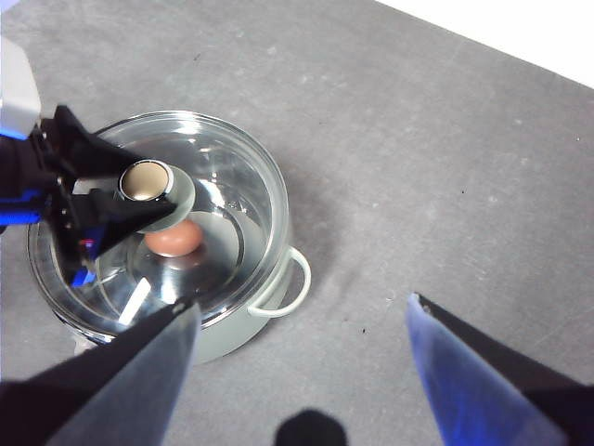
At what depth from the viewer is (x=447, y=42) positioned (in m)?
0.693

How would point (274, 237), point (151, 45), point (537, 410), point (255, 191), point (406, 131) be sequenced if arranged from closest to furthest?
1. point (537, 410)
2. point (274, 237)
3. point (255, 191)
4. point (406, 131)
5. point (151, 45)

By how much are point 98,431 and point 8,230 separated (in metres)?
0.567

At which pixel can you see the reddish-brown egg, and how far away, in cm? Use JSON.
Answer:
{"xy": [173, 239], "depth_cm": 44.3}

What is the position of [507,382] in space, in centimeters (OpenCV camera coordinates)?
(3.9, 3.1, 8.0)

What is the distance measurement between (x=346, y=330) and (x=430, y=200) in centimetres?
21.0

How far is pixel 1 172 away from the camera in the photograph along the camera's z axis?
0.910 feet

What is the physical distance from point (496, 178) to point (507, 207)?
4.5cm

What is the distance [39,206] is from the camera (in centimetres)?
30.2

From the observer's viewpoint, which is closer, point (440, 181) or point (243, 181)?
point (243, 181)

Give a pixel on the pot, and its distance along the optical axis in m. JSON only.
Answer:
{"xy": [277, 296], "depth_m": 0.426}

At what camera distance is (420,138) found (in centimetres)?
60.6

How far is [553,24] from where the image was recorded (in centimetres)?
61.5

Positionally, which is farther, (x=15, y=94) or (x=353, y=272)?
(x=353, y=272)

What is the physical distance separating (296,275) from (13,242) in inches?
14.02

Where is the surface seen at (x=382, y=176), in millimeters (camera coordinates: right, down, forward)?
(108, -63, 578)

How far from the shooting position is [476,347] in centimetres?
9.3

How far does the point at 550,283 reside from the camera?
0.513 meters

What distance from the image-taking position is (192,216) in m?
0.492
